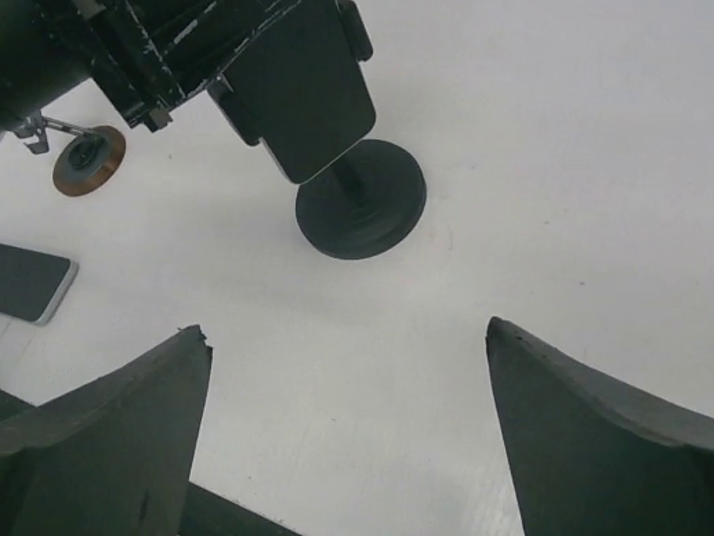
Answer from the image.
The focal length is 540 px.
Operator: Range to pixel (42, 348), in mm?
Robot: 495mm
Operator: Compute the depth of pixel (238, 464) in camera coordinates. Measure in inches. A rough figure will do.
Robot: 15in
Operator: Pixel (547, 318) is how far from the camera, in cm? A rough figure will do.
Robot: 36cm
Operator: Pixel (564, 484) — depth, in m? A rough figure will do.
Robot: 0.10m
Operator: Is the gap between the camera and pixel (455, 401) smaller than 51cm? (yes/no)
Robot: yes
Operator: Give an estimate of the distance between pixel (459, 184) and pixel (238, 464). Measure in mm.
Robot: 272mm
